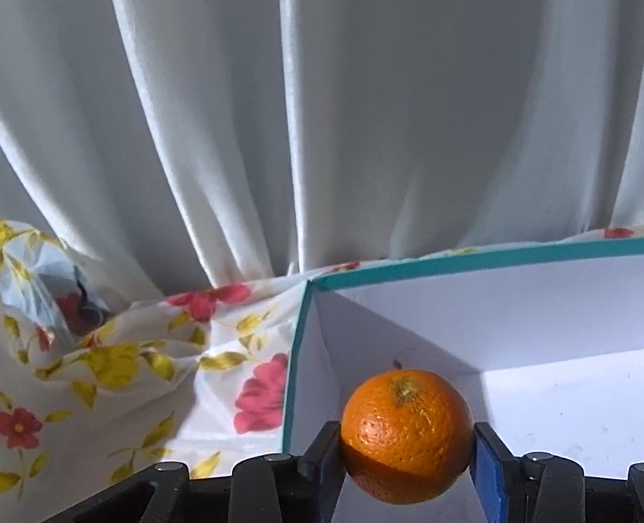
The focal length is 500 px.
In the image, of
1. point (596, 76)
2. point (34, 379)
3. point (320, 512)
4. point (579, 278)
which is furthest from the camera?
point (596, 76)

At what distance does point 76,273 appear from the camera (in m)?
0.51

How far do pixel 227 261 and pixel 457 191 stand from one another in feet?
0.77

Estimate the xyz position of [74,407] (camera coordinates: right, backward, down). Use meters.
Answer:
(-0.217, -0.377, 0.117)

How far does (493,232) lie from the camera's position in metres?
0.50

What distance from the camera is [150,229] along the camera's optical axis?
1.640 feet

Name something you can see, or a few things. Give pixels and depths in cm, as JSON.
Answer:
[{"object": "orange", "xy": [405, 438], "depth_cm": 11.7}]

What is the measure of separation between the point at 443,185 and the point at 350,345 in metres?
0.20

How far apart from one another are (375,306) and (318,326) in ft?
0.13

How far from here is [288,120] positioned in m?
0.40

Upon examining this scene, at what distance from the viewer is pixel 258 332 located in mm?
436

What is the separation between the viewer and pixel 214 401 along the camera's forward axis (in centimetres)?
39.0

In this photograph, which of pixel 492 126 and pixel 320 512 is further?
pixel 492 126

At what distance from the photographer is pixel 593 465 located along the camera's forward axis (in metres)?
0.27

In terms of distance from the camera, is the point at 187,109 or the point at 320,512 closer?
the point at 320,512

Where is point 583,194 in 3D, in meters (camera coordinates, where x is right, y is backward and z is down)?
(0.273, -0.471, -0.077)

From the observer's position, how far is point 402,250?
0.50 metres

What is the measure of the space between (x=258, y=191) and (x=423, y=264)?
0.20 m
